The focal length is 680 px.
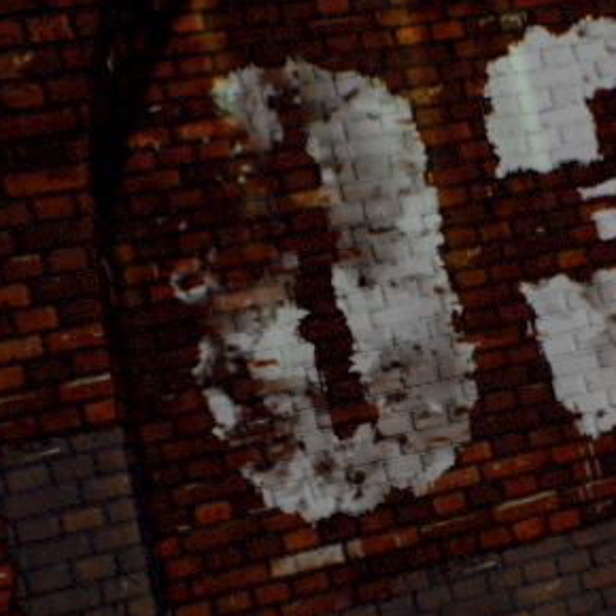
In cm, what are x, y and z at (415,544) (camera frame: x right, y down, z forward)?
(44, 98, 265)

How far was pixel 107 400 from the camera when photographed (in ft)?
8.60

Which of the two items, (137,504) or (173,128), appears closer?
(137,504)

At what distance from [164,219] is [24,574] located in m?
1.47

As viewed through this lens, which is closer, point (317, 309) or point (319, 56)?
point (317, 309)

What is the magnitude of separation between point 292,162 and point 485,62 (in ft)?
3.22

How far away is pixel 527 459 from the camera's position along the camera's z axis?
2726 millimetres

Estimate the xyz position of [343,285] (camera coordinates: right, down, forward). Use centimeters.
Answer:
(16, -8, 294)

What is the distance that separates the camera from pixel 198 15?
3251 mm

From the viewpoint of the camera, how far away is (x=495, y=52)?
126 inches

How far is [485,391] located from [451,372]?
0.55 feet

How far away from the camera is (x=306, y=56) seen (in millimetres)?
3200

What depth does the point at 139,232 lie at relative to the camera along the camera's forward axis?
3.02 meters

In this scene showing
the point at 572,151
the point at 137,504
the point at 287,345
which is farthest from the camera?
the point at 572,151

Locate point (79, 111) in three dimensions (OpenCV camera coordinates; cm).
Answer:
(-77, -65, 272)

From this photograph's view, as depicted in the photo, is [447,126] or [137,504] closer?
[137,504]

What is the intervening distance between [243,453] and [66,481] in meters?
0.64

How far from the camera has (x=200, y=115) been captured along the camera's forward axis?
10.3ft

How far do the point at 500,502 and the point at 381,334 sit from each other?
87 centimetres

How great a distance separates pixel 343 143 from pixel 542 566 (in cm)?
199

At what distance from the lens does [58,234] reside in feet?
8.93

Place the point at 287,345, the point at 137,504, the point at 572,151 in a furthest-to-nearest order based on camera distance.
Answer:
1. the point at 572,151
2. the point at 287,345
3. the point at 137,504

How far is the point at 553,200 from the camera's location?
302 centimetres
